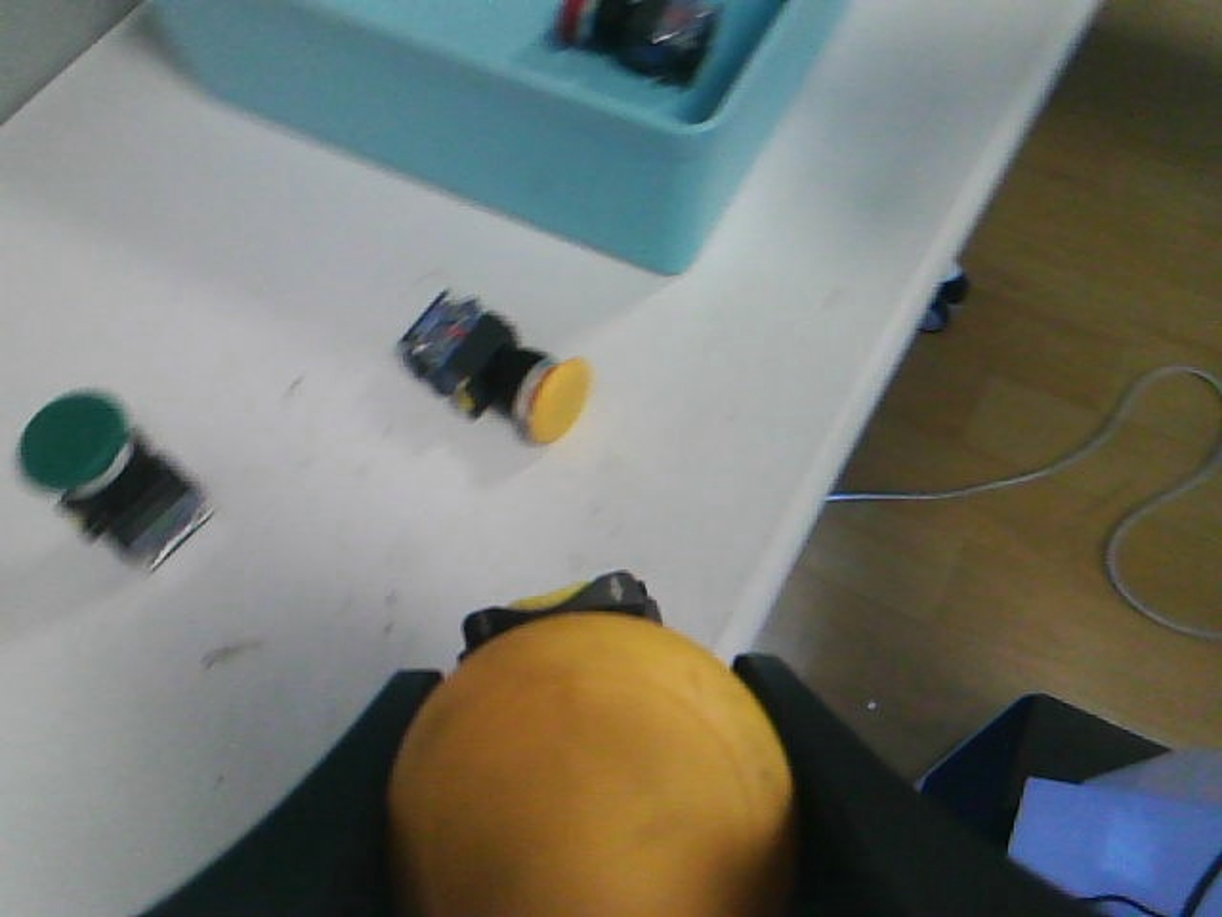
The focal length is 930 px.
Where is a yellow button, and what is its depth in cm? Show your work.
Location: (562, 390)
Edge pixels: (537, 440), (578, 358)
Apparent size = √((578 - 537)² + (440 - 358)²) = 92 px
Actual size ≈ 3.8 cm
Distance = focal length × actual size / apparent size = 930 × 3.8 / 92 = 38.4 cm
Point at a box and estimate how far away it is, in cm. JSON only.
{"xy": [461, 94], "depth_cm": 40.5}
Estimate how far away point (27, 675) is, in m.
0.35
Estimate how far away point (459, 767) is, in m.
0.08
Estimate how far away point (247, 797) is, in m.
0.34
